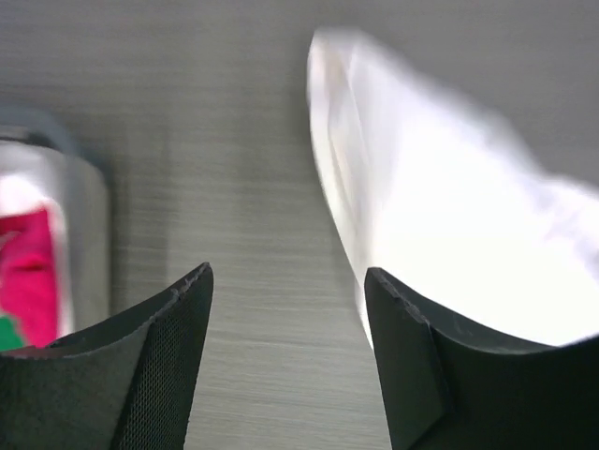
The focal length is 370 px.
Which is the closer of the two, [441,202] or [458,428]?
[458,428]

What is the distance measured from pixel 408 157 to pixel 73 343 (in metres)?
0.295

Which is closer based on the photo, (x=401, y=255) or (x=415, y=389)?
(x=415, y=389)

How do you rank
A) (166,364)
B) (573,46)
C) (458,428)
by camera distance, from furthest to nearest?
(573,46), (166,364), (458,428)

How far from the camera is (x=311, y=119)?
1.061 ft

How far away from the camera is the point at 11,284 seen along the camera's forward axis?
0.252 meters

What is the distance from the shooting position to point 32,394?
0.049m

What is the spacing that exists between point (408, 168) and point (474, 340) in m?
0.266

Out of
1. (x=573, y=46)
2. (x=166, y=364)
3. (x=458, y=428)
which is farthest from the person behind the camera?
(x=573, y=46)

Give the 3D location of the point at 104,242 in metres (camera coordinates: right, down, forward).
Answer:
(-0.181, 0.014, 0.337)

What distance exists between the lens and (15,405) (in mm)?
47

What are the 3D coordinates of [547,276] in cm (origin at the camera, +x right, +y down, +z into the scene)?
(20.7, 4.1, 30.5)

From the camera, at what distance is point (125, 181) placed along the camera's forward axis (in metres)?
0.350

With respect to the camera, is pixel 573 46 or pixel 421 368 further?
pixel 573 46

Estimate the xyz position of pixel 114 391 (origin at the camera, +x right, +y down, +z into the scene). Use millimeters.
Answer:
(-33, 30, 66)

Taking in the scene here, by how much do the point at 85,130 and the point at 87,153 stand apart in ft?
0.069

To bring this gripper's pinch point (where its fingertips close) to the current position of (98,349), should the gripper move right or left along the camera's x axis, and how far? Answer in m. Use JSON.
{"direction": "left", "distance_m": 0.033}

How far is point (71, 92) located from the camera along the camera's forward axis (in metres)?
0.344

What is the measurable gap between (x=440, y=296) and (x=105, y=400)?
30.6 centimetres

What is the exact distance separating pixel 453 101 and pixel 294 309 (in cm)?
23.2

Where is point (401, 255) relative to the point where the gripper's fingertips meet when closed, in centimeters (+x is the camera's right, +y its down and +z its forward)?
(9.2, 0.6, 17.0)

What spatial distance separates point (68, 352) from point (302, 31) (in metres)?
0.320

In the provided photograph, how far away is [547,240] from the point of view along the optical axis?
29.4cm

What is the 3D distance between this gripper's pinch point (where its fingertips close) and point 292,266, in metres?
0.195

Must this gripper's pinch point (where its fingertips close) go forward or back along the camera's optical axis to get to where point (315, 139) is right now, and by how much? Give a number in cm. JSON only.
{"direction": "forward", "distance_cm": 17.5}

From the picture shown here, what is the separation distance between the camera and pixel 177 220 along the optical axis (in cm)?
35.0

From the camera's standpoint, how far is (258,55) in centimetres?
32.3
